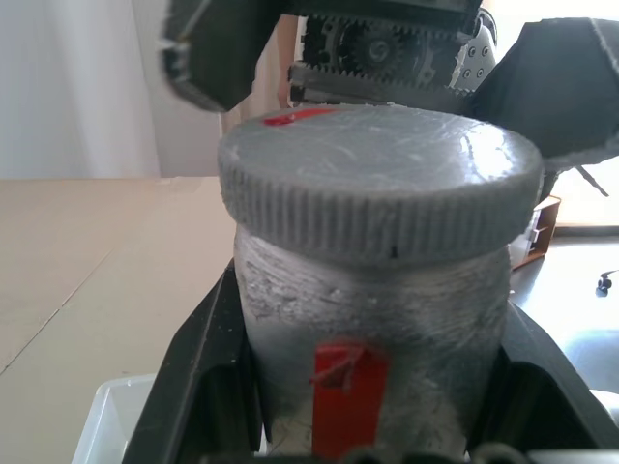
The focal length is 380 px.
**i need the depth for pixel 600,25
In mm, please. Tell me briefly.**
Depth: 66 mm.

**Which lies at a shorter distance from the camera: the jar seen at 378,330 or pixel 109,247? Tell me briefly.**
The jar seen at 378,330 sits closer.

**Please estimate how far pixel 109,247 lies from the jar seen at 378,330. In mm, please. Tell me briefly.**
The distance is about 504 mm.

